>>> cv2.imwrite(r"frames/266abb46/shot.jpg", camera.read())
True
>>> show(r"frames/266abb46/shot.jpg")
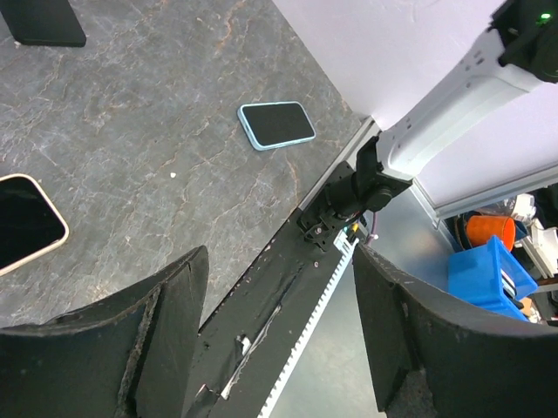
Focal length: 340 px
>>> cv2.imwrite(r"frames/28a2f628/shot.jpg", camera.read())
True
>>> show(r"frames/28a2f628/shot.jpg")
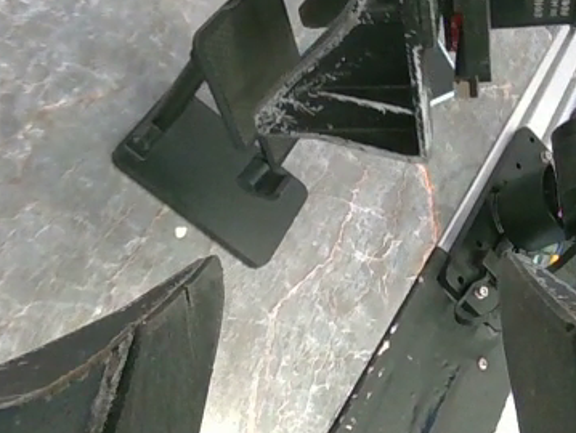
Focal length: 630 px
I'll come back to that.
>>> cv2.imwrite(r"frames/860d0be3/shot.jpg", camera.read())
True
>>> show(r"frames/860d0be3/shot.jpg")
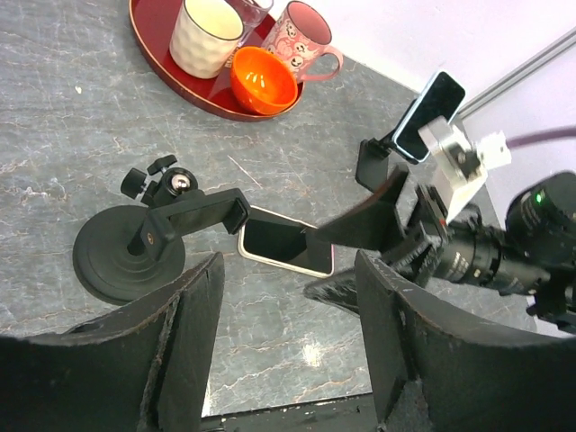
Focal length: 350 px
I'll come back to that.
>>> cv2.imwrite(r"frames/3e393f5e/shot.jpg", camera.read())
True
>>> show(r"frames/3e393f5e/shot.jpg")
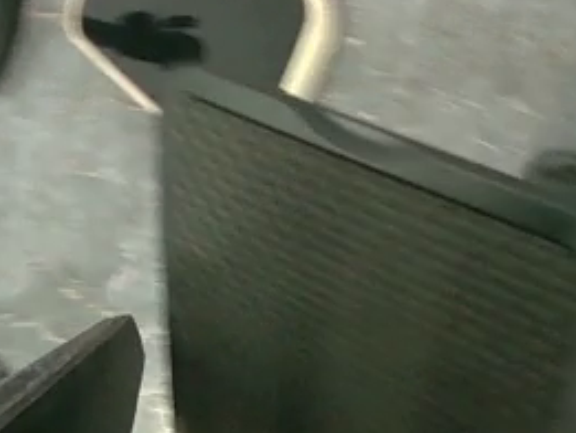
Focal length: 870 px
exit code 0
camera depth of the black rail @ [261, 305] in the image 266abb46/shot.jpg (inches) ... 17.1
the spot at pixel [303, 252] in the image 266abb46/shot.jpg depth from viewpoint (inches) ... 20.2
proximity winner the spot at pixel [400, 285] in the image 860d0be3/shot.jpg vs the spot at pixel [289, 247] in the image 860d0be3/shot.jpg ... spot at pixel [400, 285] in the image 860d0be3/shot.jpg
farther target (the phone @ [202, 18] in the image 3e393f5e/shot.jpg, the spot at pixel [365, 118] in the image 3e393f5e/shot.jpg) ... phone @ [202, 18] in the image 3e393f5e/shot.jpg
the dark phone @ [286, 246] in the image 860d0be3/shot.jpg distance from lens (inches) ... 19.4
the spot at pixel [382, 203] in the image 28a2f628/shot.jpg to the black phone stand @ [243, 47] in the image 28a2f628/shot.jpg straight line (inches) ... 8.2
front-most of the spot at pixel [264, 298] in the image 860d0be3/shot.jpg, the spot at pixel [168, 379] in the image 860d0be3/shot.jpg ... spot at pixel [168, 379] in the image 860d0be3/shot.jpg
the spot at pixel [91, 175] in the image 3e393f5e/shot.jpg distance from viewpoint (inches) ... 16.0
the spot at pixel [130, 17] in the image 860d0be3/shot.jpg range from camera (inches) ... 20.4
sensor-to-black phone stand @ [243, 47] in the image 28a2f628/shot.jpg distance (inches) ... 11.6
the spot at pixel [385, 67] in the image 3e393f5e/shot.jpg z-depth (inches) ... 10.8
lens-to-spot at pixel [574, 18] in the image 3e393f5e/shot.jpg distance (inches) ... 8.9
